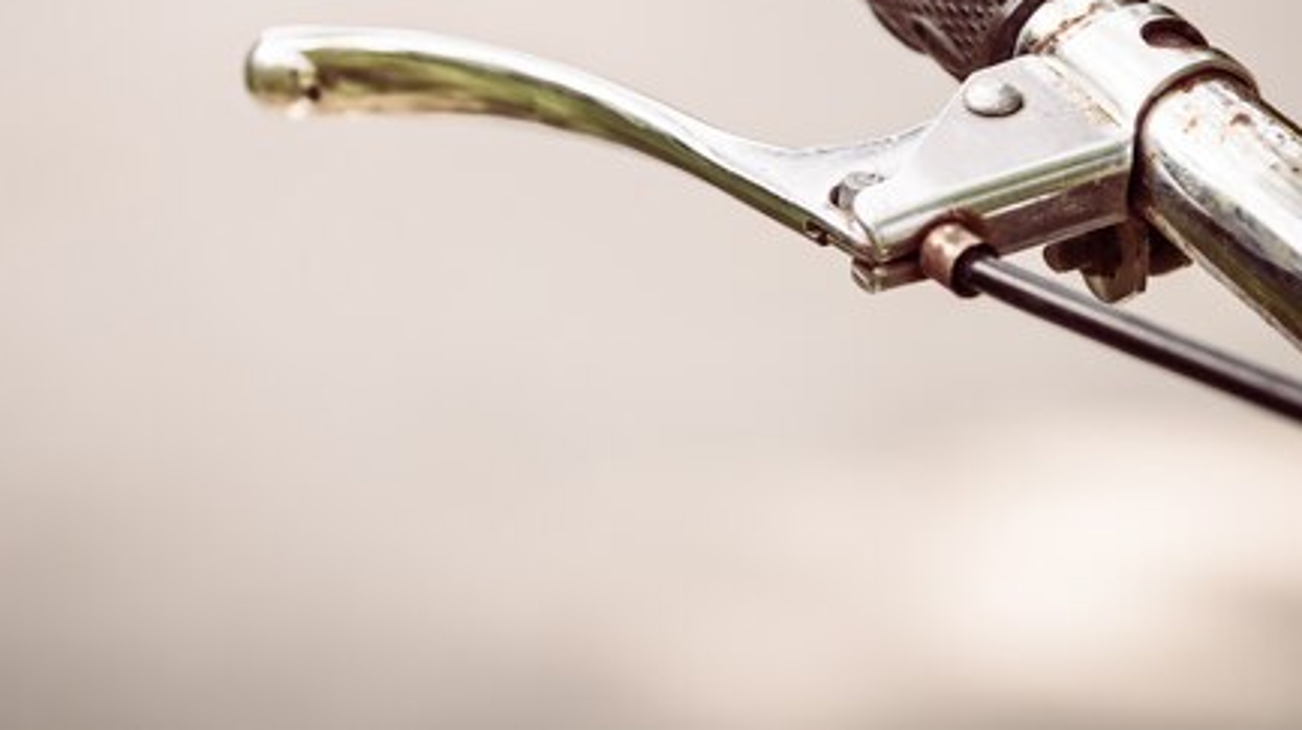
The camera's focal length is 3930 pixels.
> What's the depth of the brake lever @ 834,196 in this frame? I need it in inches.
Roughly 23.1 inches.
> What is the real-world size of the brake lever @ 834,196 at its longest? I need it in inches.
Roughly 5.3 inches.
